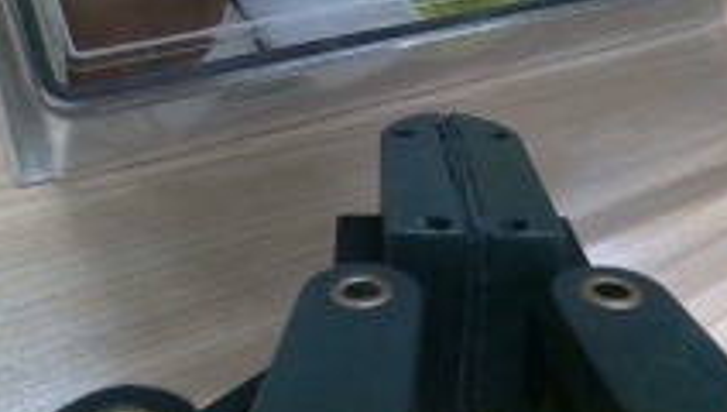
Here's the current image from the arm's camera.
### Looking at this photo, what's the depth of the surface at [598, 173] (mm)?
About 224 mm.

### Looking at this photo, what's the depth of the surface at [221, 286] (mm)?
About 178 mm.

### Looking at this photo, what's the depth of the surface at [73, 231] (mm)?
About 178 mm.

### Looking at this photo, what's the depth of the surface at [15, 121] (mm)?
About 167 mm.

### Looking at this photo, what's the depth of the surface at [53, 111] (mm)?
About 106 mm.

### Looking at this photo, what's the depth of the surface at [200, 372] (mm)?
About 166 mm.

